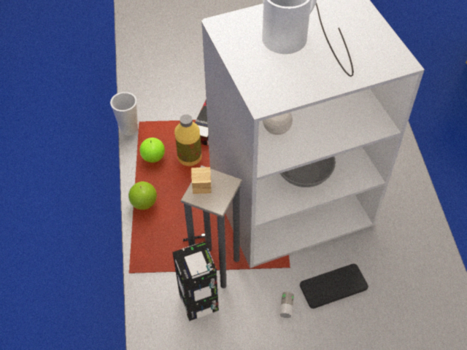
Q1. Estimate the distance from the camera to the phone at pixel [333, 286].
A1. Approximately 1.44 metres.

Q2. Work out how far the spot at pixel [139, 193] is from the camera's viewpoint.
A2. Looks like 1.53 metres.

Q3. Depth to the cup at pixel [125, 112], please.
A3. Around 1.63 metres.

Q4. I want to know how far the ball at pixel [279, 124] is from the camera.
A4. Approximately 1.22 metres.

